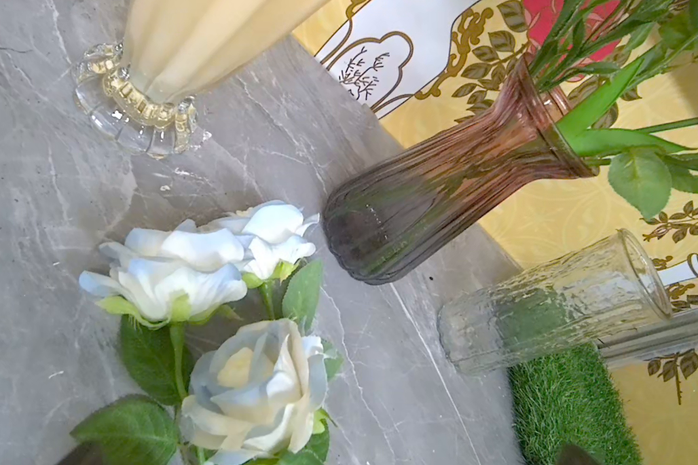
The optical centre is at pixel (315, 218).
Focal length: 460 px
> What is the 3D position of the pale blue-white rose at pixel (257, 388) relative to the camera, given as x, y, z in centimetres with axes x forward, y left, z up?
(21.8, 3.1, -8.0)
